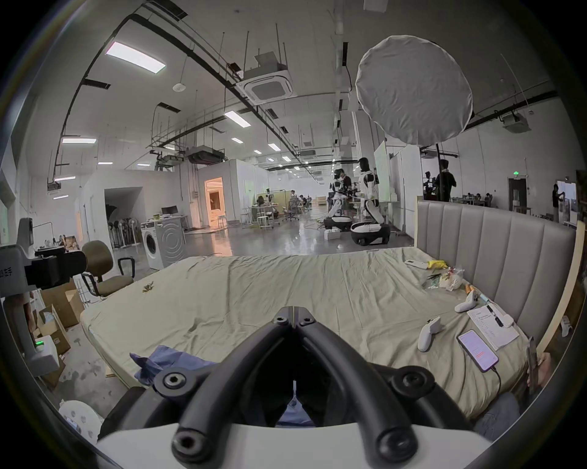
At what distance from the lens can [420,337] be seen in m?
0.35

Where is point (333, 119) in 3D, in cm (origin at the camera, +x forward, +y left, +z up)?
(642.6, -172.8, 506.9)

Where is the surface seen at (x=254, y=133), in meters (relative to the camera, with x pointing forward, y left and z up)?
(6.808, 1.770, 4.521)

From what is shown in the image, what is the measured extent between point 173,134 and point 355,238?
822.9 cm

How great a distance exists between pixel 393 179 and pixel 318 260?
3750 mm

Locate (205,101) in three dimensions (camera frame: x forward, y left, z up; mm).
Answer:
(4421, 3138, 4743)

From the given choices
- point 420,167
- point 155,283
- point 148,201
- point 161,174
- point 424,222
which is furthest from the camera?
point 161,174

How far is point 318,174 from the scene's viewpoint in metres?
7.19

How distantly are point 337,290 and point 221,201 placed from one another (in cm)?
776.9

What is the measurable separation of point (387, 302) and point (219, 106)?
7.17m

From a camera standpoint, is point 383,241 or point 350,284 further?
point 383,241

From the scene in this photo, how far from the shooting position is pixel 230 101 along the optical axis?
13.281ft

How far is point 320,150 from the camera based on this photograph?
7.30 m

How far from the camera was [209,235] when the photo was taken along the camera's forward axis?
5.57 m

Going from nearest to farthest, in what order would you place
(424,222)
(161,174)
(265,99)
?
(424,222) → (265,99) → (161,174)

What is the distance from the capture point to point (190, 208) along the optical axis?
6.85 metres

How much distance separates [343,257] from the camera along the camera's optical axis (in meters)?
1.13

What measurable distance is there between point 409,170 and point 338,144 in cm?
503.6

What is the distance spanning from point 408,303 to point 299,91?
23.244ft

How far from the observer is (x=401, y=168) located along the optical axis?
2.98 metres

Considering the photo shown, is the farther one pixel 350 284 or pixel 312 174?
pixel 312 174

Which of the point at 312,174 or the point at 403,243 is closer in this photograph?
the point at 403,243

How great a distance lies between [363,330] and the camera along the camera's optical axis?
45.8cm
